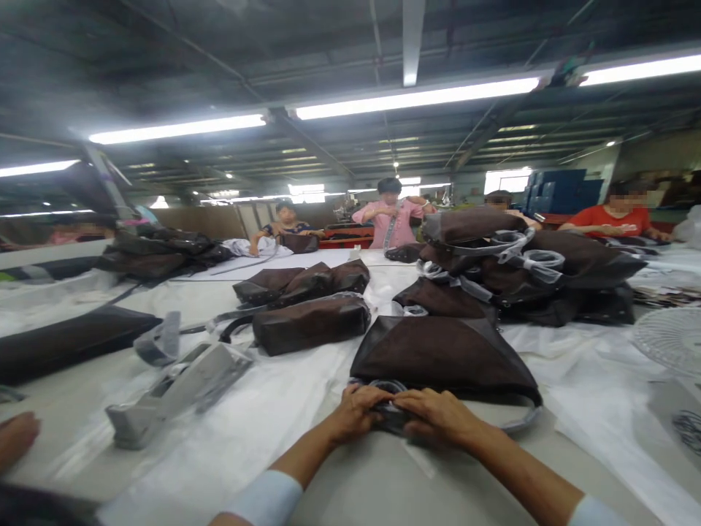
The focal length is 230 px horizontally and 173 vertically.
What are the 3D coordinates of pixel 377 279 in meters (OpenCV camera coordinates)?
(0.128, 0.101, 1.062)

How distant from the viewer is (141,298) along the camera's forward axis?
1174 millimetres

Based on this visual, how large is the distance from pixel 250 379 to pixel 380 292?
0.538 meters

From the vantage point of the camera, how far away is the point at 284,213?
206.5 cm

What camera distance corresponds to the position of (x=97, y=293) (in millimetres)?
1277

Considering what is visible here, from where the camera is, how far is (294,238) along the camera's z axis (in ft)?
6.230

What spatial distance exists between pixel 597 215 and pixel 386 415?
2.268 m

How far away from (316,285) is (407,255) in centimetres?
69.3

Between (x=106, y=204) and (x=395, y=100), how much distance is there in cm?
211.8

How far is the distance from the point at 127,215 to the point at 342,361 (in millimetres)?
2157

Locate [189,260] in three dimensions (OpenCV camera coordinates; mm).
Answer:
(-997, -23, 1506)

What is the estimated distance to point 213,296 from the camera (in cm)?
113.9

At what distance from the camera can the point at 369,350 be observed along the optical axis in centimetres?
51.9

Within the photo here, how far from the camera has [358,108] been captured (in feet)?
3.827

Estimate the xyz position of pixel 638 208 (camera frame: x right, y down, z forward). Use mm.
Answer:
(2067, -519, 1464)

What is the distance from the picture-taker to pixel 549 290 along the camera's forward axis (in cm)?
58.4

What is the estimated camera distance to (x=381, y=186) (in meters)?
1.620

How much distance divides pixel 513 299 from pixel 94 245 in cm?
245.3
